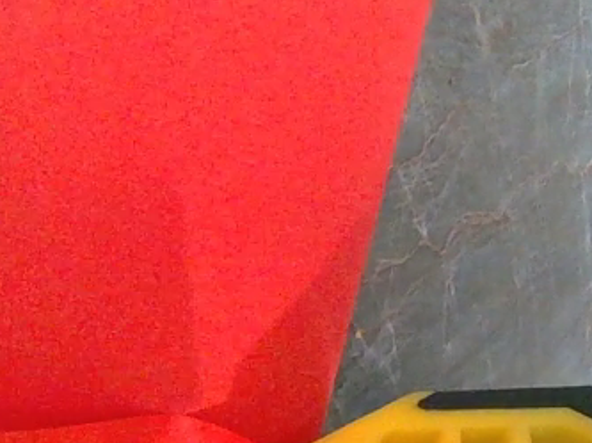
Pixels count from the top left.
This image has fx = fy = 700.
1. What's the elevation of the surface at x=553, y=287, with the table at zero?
0 mm
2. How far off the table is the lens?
87 mm
